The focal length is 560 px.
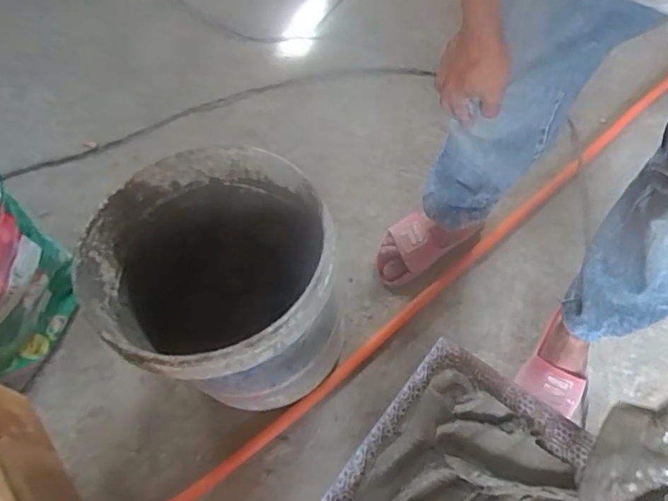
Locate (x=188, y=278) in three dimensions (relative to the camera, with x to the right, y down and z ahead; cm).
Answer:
(-20.5, 4.4, 88.6)

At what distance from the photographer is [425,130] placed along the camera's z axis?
47.10 inches

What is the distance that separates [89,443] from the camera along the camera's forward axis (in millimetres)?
947

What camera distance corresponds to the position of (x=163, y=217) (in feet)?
2.80

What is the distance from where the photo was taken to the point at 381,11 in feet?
4.64

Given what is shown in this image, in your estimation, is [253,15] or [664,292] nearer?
[664,292]

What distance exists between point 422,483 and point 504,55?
44.8 centimetres

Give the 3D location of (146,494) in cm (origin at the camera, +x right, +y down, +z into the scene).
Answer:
(-27.0, 36.8, 89.5)

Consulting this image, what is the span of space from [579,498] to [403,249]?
560 millimetres

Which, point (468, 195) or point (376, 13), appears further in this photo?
point (376, 13)

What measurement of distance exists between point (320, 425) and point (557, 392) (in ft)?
1.26

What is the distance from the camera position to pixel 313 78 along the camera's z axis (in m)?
1.34

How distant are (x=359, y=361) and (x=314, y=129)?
546 millimetres

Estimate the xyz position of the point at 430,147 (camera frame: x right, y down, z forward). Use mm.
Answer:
(212, -219, 1174)

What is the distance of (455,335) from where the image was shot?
0.94m

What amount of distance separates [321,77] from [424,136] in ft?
1.02

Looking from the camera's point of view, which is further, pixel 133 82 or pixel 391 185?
pixel 133 82

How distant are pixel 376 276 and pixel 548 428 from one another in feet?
1.67

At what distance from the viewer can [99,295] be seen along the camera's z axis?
0.77 m

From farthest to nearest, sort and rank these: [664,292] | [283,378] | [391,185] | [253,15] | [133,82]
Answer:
[253,15], [133,82], [391,185], [283,378], [664,292]

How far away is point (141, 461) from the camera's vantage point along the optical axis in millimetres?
927

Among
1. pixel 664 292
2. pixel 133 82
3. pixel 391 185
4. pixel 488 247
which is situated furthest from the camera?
pixel 133 82

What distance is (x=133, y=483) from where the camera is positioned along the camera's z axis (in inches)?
35.70
